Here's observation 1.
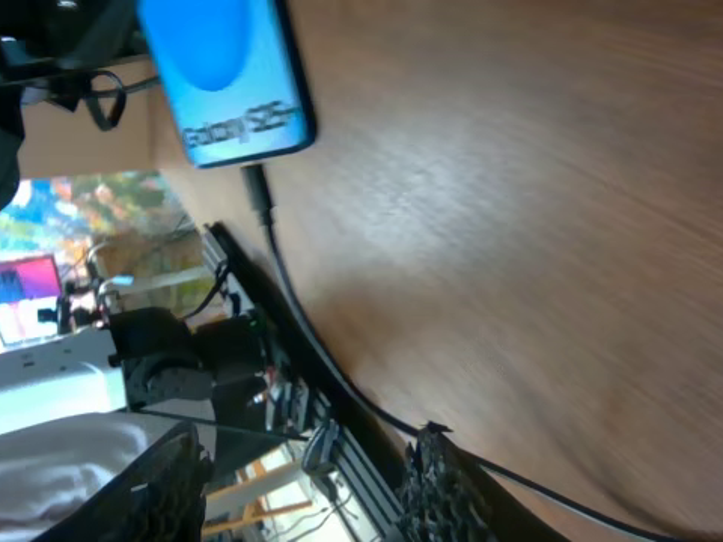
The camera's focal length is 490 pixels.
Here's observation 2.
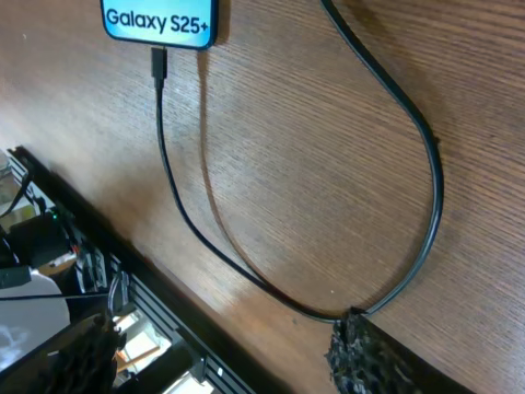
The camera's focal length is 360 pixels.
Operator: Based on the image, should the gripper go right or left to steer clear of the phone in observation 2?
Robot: Right
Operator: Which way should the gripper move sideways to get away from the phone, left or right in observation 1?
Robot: Right
